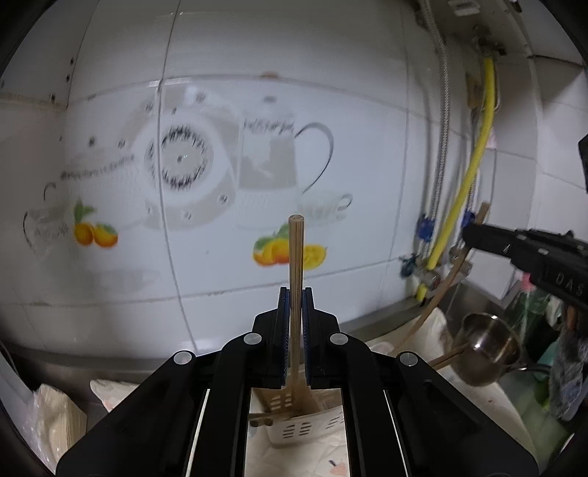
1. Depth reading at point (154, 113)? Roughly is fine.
approx. 17 cm
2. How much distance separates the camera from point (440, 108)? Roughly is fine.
approx. 30 cm
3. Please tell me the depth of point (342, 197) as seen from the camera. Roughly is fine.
approx. 29 cm
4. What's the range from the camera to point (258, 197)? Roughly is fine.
approx. 24 cm
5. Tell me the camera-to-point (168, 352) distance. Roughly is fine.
approx. 27 cm
